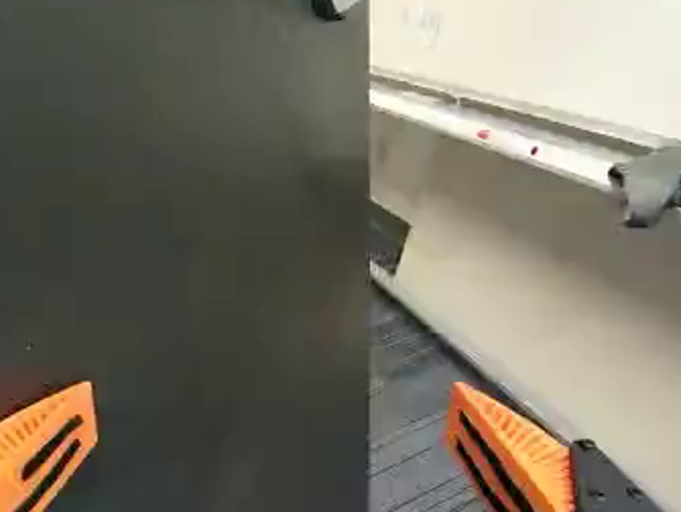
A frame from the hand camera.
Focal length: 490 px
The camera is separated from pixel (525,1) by 838 mm.
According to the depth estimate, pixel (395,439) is 1153 mm from the camera.
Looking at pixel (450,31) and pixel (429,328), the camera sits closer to pixel (450,31).
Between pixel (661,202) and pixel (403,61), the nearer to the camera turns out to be pixel (661,202).
